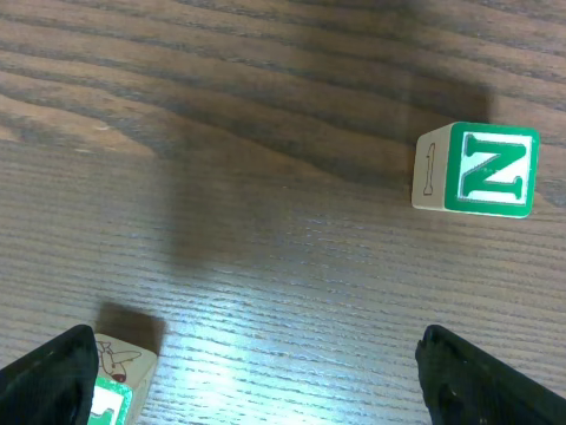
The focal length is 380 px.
Work out how much the end effector should move sideways and vertically to point at the cube at (475, 163). Answer in inches. Positive means right and up.
Answer:
[2.9, 1.3]
After a 2.5 in push forward along its pointing axis, is the end effector still shy of the cube at (475, 163)? Answer yes or no.
Answer:
no
